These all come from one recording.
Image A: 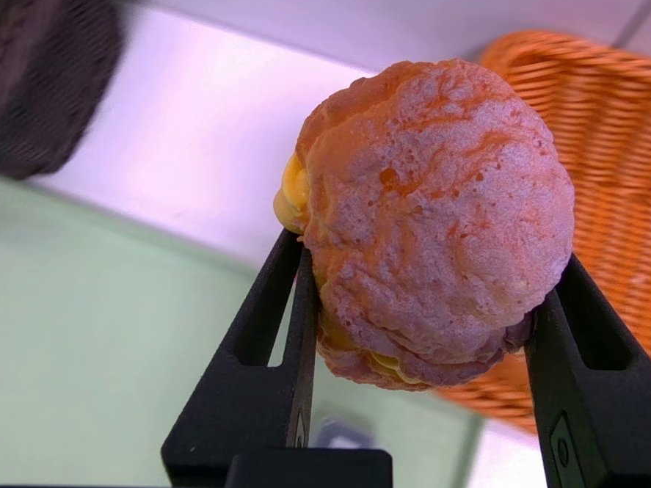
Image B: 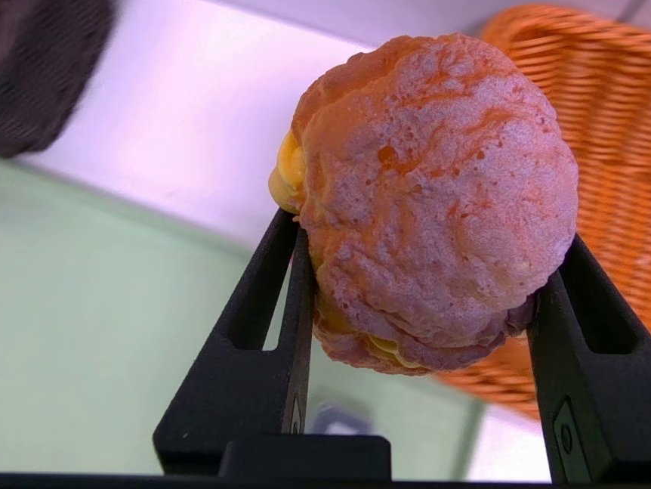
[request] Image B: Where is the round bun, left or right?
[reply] right
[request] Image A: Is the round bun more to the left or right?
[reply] right
